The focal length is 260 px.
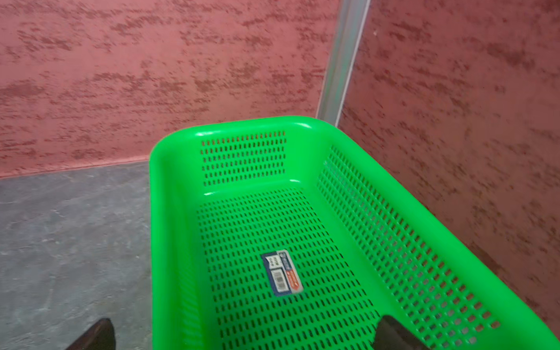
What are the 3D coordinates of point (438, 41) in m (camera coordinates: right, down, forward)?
(0.190, -0.153, 0.363)

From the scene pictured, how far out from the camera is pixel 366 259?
1.108 feet

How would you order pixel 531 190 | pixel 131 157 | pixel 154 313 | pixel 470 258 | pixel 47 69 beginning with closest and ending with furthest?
pixel 154 313 → pixel 470 258 → pixel 531 190 → pixel 47 69 → pixel 131 157

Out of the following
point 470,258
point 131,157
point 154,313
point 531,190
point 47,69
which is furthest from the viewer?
point 131,157

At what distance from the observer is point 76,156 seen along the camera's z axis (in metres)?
0.42

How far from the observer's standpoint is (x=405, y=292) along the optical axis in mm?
292

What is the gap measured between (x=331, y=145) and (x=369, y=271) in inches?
6.45

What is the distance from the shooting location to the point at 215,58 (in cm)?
42.9

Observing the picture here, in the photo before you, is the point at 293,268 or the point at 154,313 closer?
the point at 154,313

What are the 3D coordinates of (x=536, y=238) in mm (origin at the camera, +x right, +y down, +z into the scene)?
(243, 58, 294)

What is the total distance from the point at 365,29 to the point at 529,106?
0.26 metres

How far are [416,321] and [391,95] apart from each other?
0.968ft

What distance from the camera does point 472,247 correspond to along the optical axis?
0.35 m

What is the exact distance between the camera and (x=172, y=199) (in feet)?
0.94

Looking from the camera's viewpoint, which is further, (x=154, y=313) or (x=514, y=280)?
(x=514, y=280)

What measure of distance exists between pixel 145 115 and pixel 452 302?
0.47 metres

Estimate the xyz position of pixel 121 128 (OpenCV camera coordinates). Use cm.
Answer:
(-27.6, -7.7, 42.8)

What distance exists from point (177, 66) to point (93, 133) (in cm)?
18.2

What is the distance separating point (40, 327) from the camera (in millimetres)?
229

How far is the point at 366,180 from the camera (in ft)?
1.11

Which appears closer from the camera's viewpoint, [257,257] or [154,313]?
[154,313]

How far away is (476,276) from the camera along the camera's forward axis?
0.790ft

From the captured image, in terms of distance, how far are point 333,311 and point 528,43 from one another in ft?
0.99
